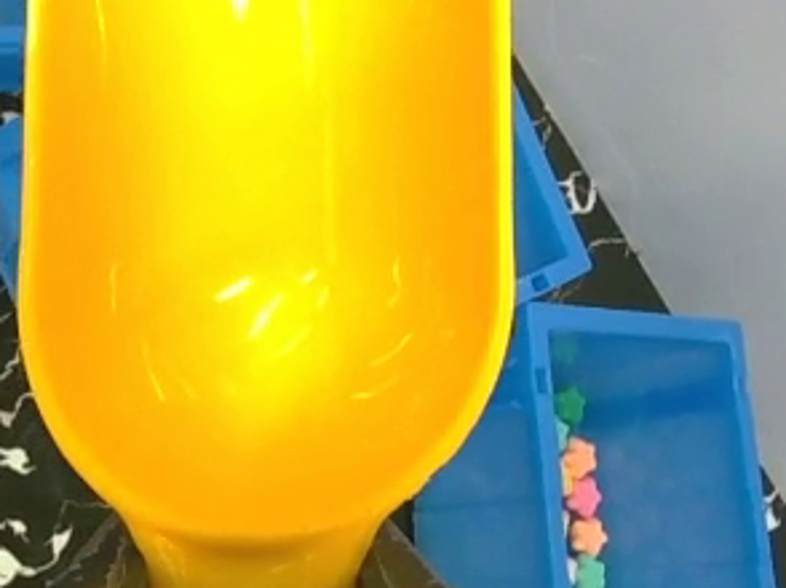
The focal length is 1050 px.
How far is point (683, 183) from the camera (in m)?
0.63
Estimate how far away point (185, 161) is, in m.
0.12
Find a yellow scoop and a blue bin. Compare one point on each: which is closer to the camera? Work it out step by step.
Yellow scoop: at (263, 289), depth ≈ 11.9 cm
Blue bin: at (691, 583), depth ≈ 56.5 cm
Depths: 11.9 < 56.5
Closer: yellow scoop
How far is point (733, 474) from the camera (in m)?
0.54
